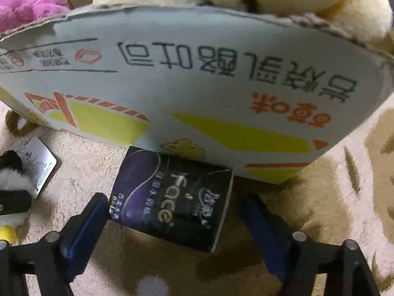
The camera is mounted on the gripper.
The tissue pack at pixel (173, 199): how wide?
4.5 cm.
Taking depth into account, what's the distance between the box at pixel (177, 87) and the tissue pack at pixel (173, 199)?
6.4 cm.
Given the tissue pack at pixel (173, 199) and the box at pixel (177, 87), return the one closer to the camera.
The box.
